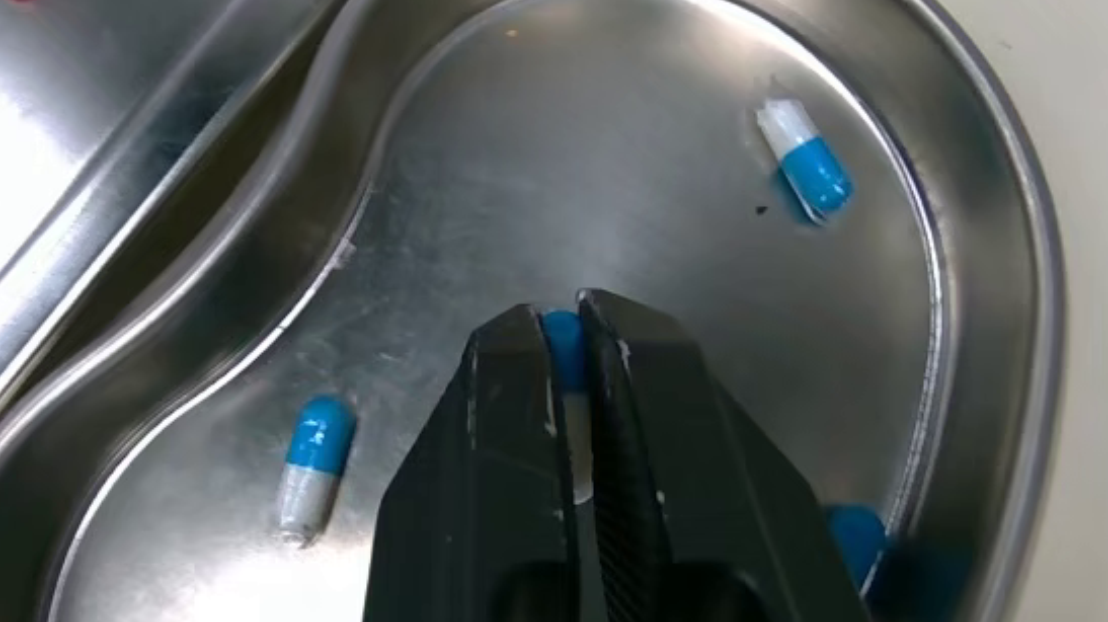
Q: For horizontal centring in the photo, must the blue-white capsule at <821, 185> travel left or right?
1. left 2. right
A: 1
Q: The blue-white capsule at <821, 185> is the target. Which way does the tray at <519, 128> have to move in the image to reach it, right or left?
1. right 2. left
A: 1
